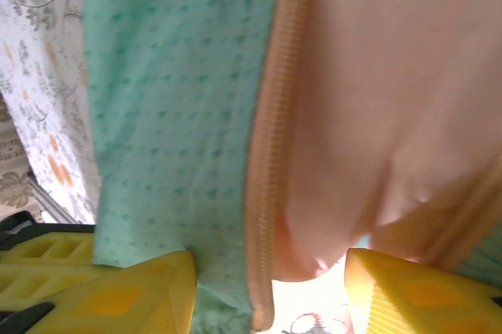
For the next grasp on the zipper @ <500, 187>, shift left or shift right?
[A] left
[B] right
B
